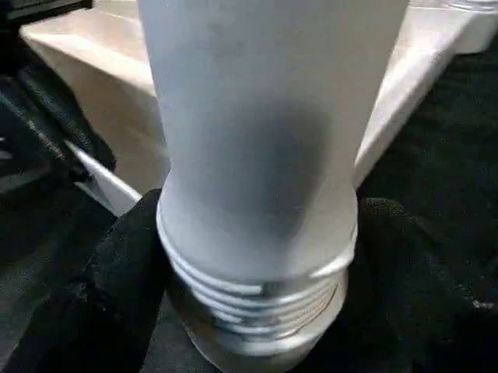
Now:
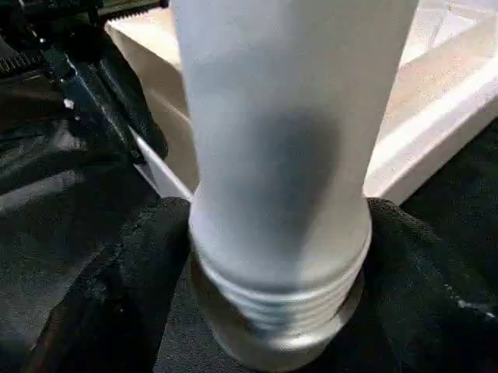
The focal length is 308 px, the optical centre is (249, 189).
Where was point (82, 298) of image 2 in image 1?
on the gripper
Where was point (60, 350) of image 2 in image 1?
on the gripper
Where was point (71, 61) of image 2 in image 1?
out of view
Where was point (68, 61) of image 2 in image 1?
out of view
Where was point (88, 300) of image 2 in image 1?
on the gripper
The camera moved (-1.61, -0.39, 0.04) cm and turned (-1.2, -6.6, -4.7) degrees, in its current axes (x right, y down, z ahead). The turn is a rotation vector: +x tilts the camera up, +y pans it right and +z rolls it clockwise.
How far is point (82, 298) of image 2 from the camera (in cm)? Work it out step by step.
Same point in image 1: it moves with the camera, so can't triangulate
Estimated depth ≈ 5.6 cm
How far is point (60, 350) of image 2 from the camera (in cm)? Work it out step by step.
Same point in image 1: it moves with the camera, so can't triangulate
Estimated depth ≈ 4.9 cm
